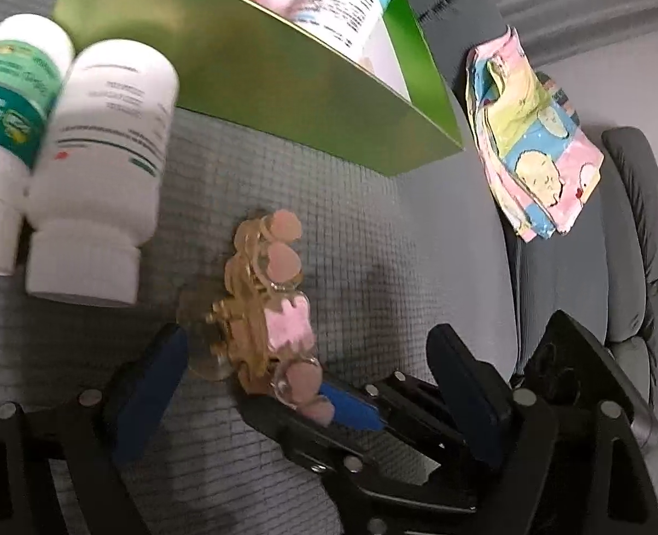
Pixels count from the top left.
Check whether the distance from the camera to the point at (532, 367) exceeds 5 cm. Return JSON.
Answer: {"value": true}
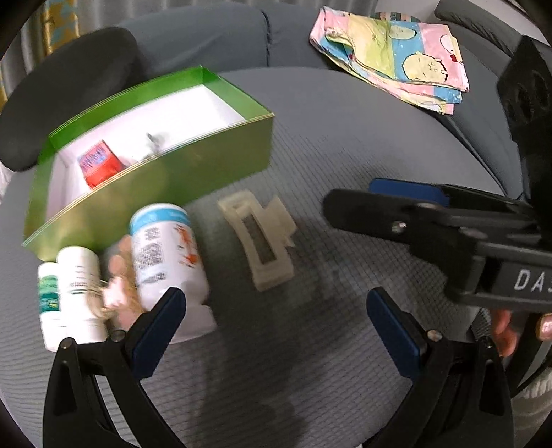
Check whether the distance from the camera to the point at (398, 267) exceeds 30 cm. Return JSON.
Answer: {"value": false}
